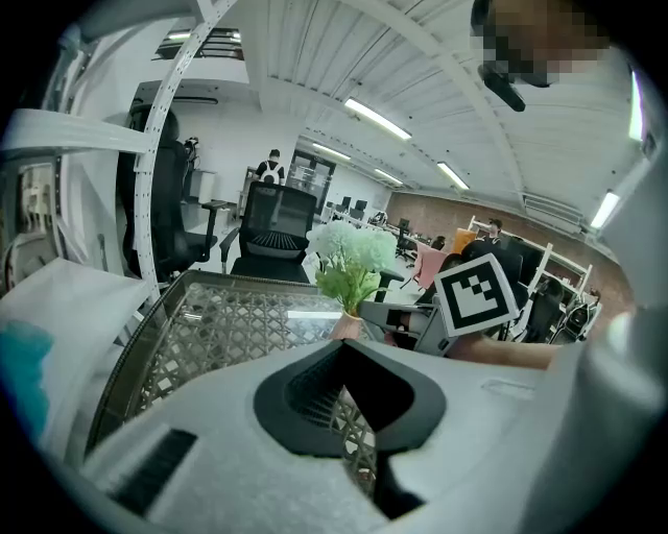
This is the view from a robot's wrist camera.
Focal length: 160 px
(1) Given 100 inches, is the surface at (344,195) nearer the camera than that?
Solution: no
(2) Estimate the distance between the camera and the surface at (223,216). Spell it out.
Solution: one hundred nine inches
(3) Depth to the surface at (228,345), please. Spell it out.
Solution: ten inches
